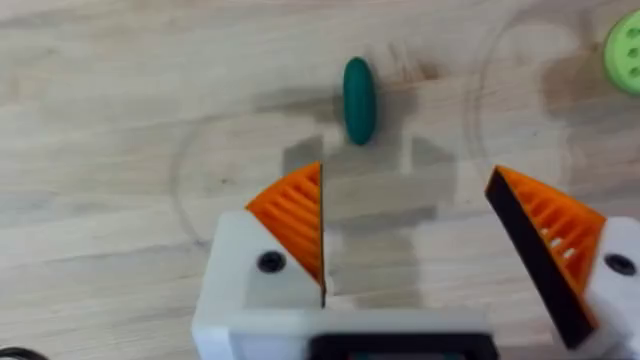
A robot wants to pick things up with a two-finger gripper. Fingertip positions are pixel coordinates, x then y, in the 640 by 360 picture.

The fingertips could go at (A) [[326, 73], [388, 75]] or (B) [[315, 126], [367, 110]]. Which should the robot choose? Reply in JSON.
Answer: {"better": "A", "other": "finger_hits_object"}

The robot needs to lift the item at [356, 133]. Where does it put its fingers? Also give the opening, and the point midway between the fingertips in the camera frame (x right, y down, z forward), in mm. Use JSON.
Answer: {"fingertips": [[333, 105], [382, 104]], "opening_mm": 54, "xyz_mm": [45, -86, 399]}

